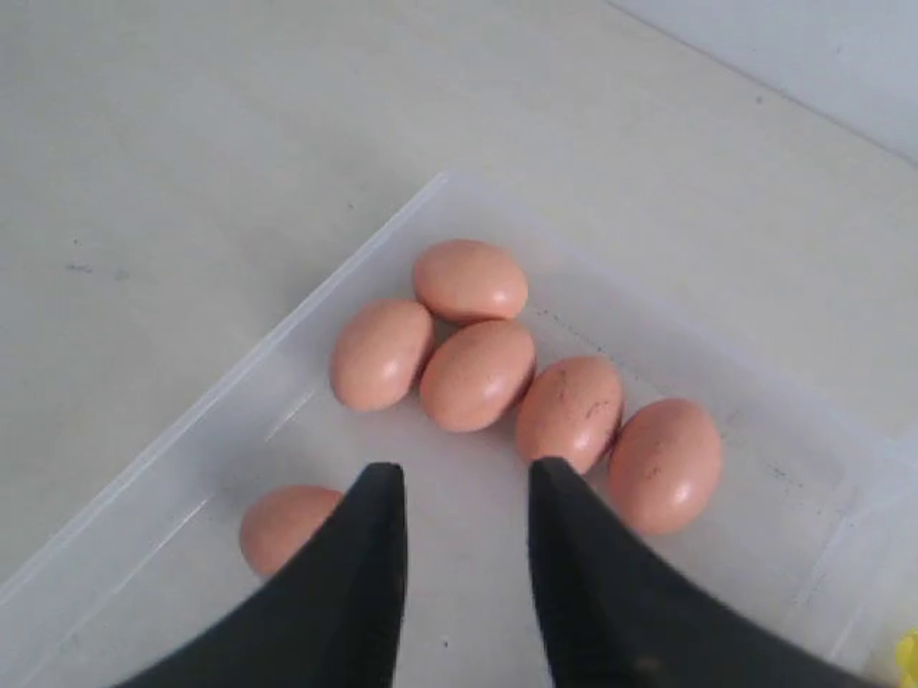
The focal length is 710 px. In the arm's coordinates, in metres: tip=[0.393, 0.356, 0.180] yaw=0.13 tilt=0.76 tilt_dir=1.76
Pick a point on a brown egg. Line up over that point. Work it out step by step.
Brown egg: pixel (664, 466)
Where the gripper would land: (474, 579)
Offset right in the image: about 0.076 m
Offset up in the image: about 0.041 m
Image right, in the arm's axes = (cos(yaw), sin(yaw)) = (cos(0.13), sin(0.13)) = (0.992, 0.130)
Image up, in the arm's axes = (-sin(yaw), cos(yaw)) = (-0.130, 0.992)
Move = offset right * image right + offset up * image up = 0.076 * (0.992, 0.130) + 0.041 * (-0.130, 0.992) = (0.070, 0.051) m
New position = tip + move = (0.393, 0.356) + (0.070, 0.051) = (0.463, 0.407) m
Length of the move = sqrt(0.070^2 + 0.051^2) = 0.087 m
Lined up already (within 0.02 m)? 0.087 >= 0.02, so no
